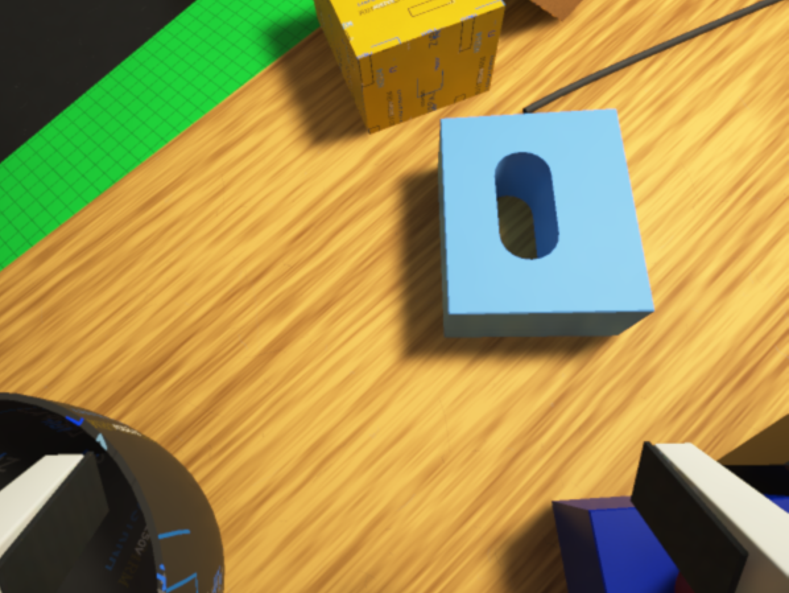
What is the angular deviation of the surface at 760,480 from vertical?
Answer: 0°
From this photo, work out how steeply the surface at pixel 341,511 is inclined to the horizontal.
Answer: 0°
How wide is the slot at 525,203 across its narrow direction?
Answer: 2.4 centimeters
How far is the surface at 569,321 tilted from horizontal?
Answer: 90°
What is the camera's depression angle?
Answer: 70°
